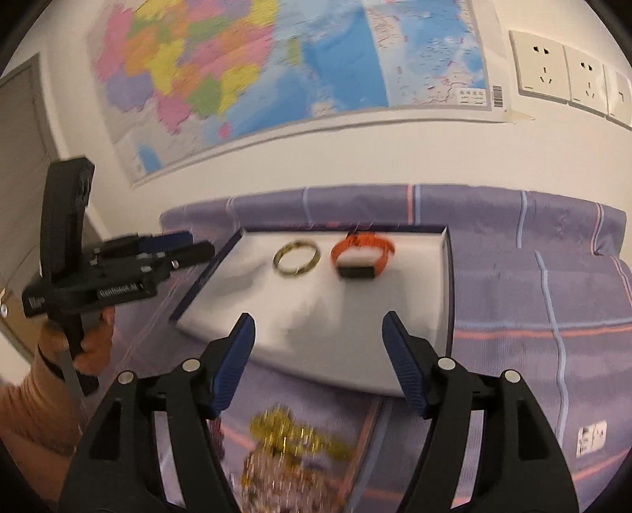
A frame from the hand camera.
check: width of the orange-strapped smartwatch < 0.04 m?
No.
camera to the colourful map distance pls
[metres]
Depth: 0.302 m.
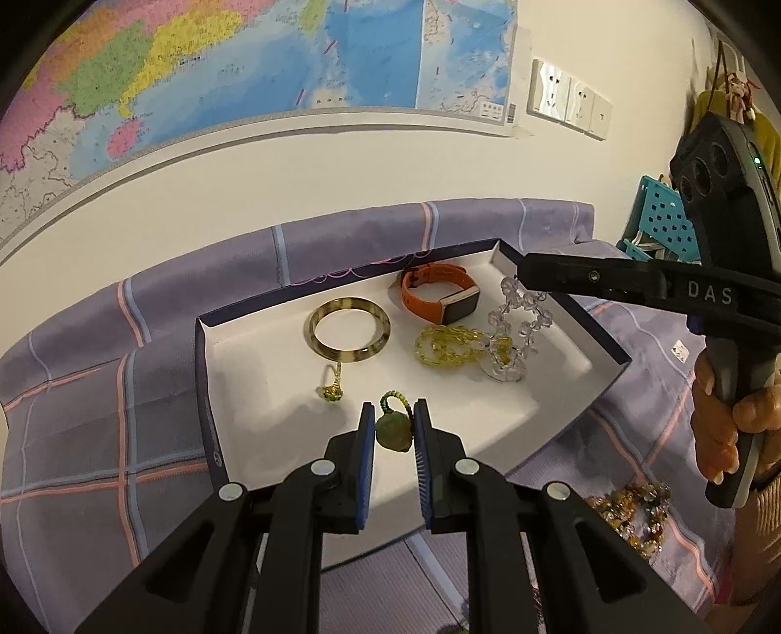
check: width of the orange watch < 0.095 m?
Yes.
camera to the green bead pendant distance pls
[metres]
Depth: 0.124 m.
